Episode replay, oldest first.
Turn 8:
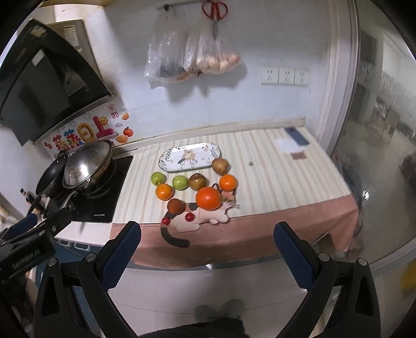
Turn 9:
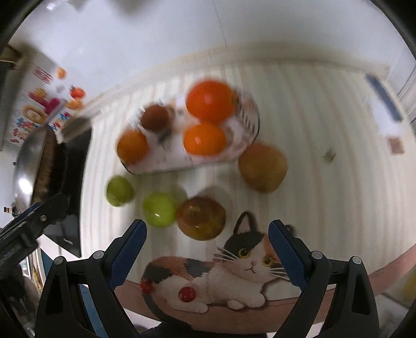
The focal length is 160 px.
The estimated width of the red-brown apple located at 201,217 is 6.5 cm.
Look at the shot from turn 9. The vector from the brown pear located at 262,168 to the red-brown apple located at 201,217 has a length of 9.5 cm.
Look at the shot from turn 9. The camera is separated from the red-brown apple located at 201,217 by 19.3 cm.
